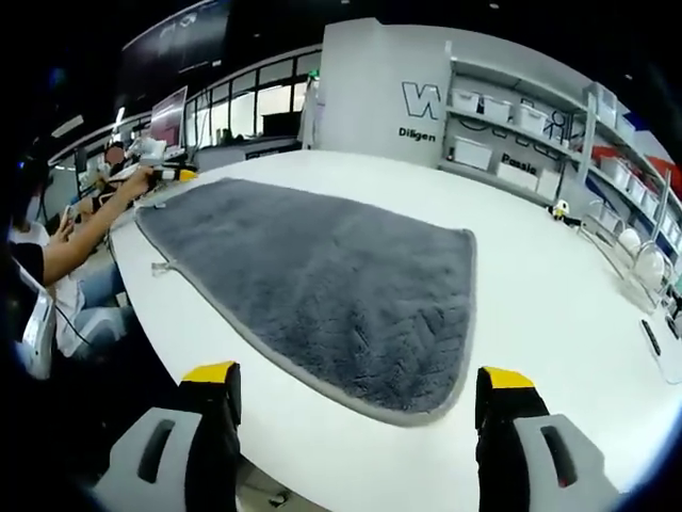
| the spot at (193, 216) depth estimate (centimetres) | 36 |
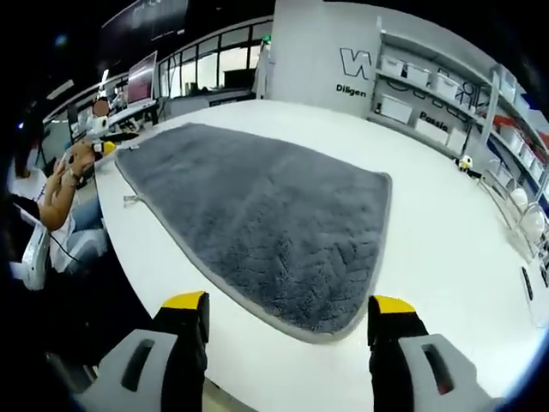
| the spot at (278, 328) depth estimate (centimetres) | 13 |
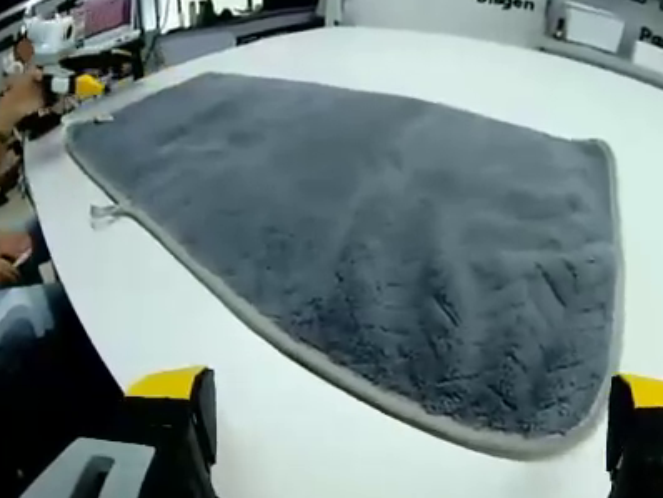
| the spot at (602, 422) depth estimate (centimetres) | 11 |
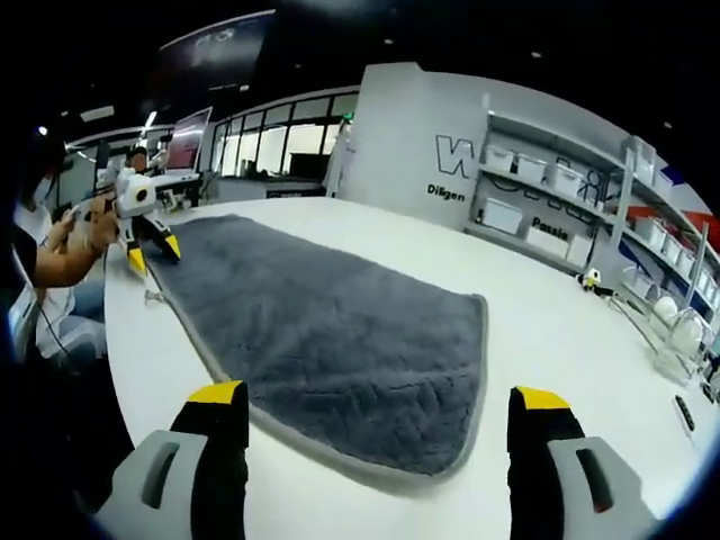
| the spot at (500, 365) depth estimate (centimetres) | 24 |
